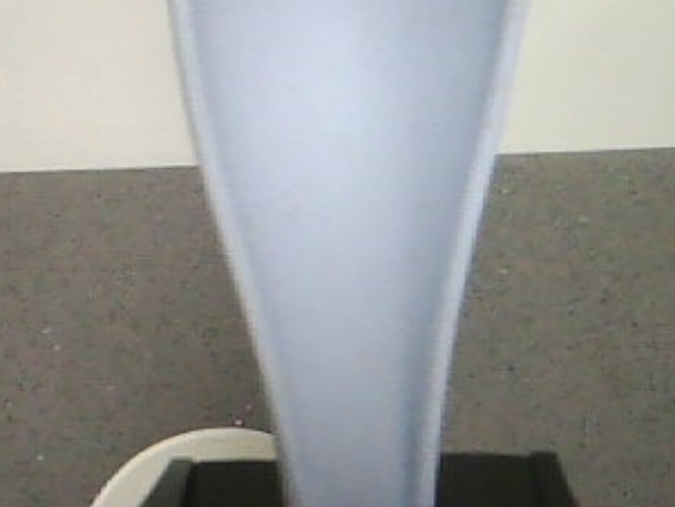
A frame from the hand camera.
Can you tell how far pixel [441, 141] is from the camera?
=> 10.3 cm.
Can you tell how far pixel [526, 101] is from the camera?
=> 68.5 cm.
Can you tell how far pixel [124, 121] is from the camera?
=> 67.8 cm.
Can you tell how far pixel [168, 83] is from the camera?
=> 65.8 cm.
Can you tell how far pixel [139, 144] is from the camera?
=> 69.0 cm.
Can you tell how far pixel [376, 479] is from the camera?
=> 9.8 cm.
